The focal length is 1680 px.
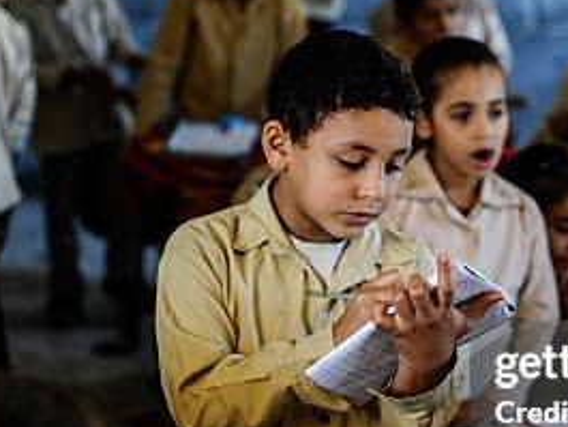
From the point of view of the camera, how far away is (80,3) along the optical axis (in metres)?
6.09

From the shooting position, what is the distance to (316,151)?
7.16 feet

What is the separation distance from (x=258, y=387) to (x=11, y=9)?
4.12 metres

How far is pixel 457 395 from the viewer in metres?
2.16

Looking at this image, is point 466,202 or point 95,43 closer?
point 466,202

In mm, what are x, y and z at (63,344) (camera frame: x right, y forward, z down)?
(-737, 5649, 437)

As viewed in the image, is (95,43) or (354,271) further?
(95,43)

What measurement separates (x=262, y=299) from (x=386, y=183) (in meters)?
0.23

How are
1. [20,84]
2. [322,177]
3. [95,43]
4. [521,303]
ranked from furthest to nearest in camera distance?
1. [95,43]
2. [20,84]
3. [521,303]
4. [322,177]

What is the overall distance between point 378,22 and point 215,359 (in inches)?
164

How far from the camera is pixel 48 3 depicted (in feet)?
19.8

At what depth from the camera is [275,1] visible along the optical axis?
5360mm

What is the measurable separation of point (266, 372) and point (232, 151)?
2726 mm

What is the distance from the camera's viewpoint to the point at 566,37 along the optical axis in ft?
28.6

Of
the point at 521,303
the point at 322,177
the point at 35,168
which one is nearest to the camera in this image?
the point at 322,177

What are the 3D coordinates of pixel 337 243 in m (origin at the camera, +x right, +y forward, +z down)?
(0.07, 2.27, 0.04)

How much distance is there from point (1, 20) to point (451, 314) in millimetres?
3080

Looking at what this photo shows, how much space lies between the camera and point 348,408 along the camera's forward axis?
7.03 ft

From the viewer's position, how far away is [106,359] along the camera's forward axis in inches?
216

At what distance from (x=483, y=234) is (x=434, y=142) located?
0.23 m

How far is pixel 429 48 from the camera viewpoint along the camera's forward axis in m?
3.45

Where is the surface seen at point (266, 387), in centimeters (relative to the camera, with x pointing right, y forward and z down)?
(-2, 210, 22)

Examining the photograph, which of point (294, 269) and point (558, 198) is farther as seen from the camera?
point (558, 198)
